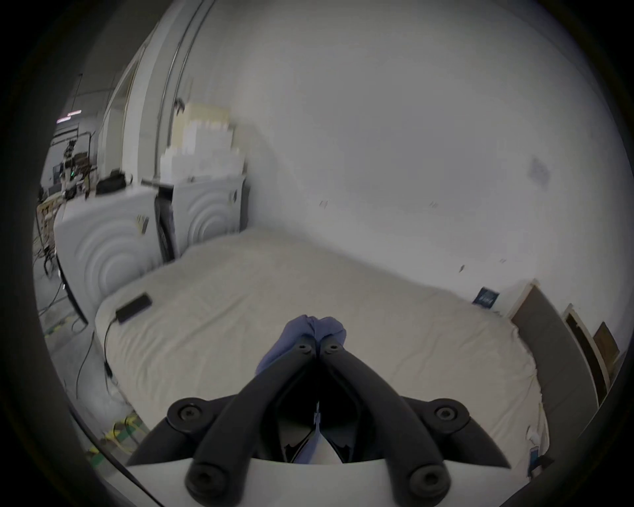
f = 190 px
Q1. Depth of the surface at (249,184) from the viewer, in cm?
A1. It's about 130.5 centimetres away.

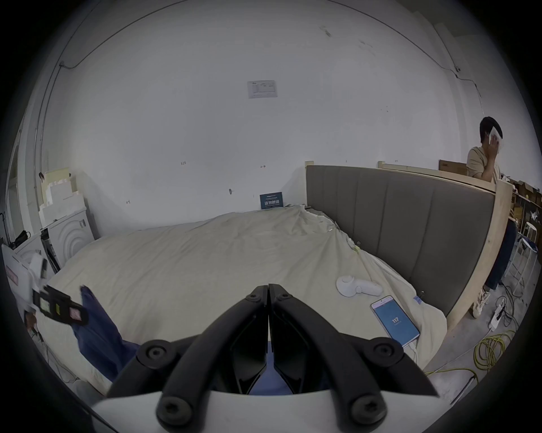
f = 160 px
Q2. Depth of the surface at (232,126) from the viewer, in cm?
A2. It's about 103.5 centimetres away.

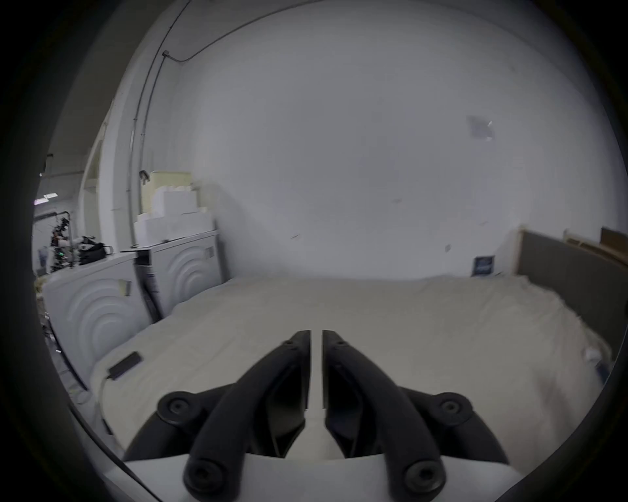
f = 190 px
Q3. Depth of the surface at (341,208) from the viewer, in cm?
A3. It's about 106.8 centimetres away.

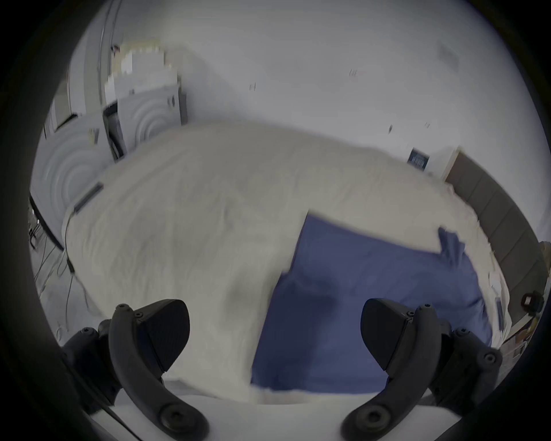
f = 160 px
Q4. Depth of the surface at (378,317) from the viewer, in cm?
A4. It's about 6.6 centimetres away.

